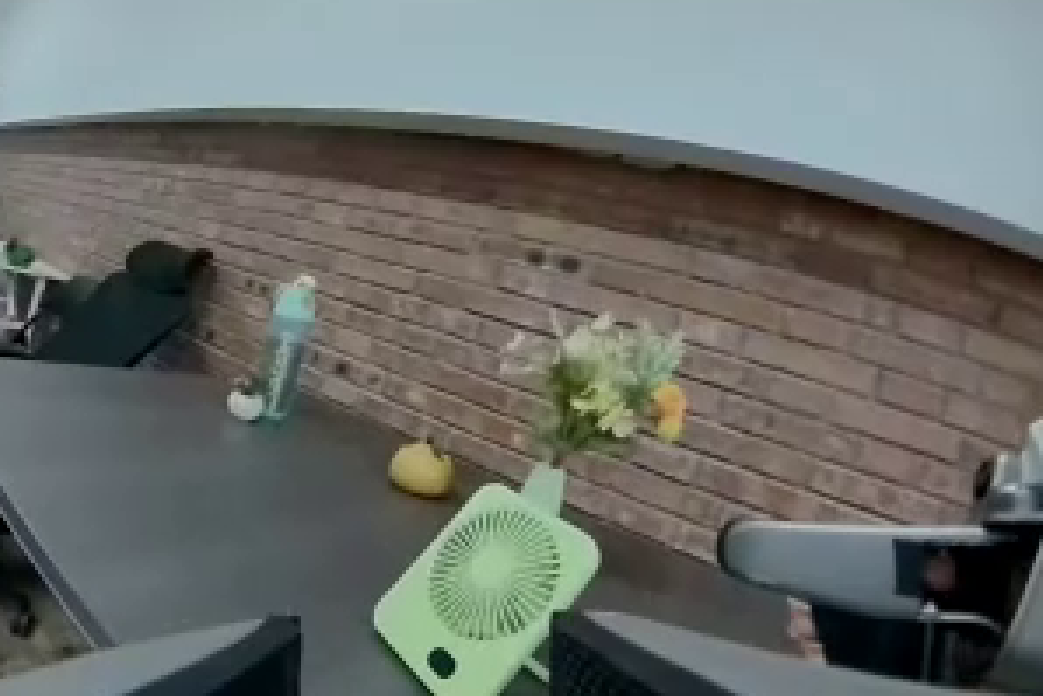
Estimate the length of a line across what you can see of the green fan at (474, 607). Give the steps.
Physical size ~ 16.2 cm
Edges: (416, 674), (552, 519)
Size in the image = sqrt((552 - 416)**2 + (674 - 519)**2) = 206 px
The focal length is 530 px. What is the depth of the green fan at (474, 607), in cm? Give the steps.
Depth = focal length * physical size / size in the image = 530 * 16.2 / 206 = 41.7 cm
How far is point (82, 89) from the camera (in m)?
1.957
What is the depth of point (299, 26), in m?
1.279
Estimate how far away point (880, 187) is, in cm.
66.8
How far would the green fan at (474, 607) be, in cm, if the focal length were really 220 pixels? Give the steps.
Depth = focal length * physical size / size in the image = 220 * 16.2 / 206 = 17.3 cm
